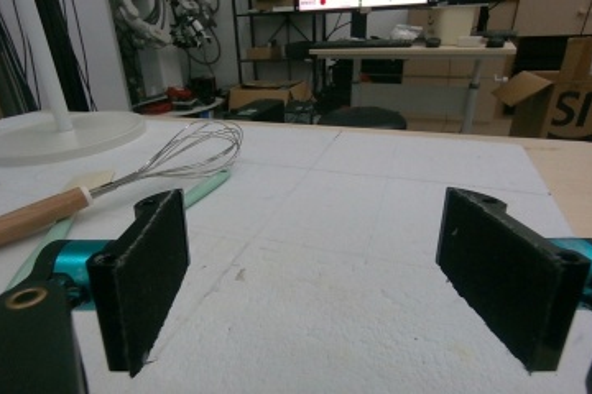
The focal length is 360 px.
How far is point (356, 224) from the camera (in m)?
0.251
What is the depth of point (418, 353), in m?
0.154
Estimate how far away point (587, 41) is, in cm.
115.5
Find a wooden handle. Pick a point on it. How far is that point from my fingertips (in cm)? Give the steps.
Where the fingertips would meet: pixel (305, 217), depth ≈ 11.2 cm
Wooden handle: pixel (15, 225), depth ≈ 24.6 cm
Ahead = object depth - fingertip depth = 24.6 - 11.2 = 13.4 cm
Right of the fingertips ≈ -19.0 cm
Down from the fingertips ≈ 1.4 cm
Total distance = sqrt(ahead^2 + right^2 + down^2) = sqrt(13.4^2 + (-19.0)^2 + 1.4^2) = 23.3 cm
